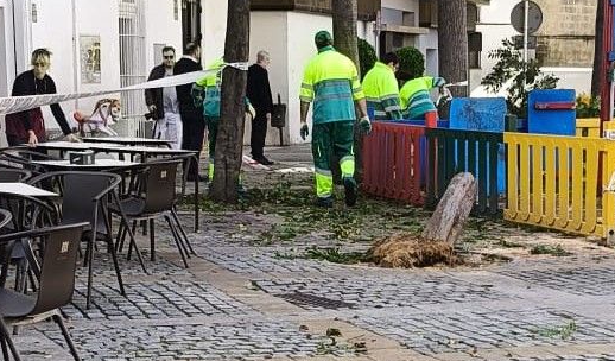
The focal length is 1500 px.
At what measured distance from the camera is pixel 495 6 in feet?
178

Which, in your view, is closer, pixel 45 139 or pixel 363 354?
pixel 363 354

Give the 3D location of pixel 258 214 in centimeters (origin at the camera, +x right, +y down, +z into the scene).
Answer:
(-51, 35, 1556)

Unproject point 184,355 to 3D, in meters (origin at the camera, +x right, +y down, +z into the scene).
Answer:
(-0.66, 0.94, 8.05)

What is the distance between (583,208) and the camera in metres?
13.4

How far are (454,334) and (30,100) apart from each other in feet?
17.5

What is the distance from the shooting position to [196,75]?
15921mm

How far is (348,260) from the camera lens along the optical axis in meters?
12.0

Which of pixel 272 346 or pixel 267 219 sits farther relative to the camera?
pixel 267 219

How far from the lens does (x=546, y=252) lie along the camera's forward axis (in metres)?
12.5

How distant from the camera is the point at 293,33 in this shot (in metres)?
31.0

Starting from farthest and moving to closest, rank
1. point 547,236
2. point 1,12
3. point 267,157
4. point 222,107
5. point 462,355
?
1. point 267,157
2. point 1,12
3. point 222,107
4. point 547,236
5. point 462,355

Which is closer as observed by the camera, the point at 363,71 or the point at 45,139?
the point at 45,139

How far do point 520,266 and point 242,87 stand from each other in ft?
17.9

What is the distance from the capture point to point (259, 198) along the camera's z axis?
55.2ft

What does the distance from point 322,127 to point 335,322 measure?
6.94 m

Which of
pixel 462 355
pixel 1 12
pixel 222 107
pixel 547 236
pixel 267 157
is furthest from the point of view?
pixel 267 157

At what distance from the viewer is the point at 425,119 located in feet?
53.5

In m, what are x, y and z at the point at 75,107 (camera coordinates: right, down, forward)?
(-3.23, -1.01, 21.09)

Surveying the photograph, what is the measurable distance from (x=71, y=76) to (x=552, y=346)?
13.5m

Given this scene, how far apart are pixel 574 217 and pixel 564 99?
8.88ft

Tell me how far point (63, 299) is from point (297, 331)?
2.16m

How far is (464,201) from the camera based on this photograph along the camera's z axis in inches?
497
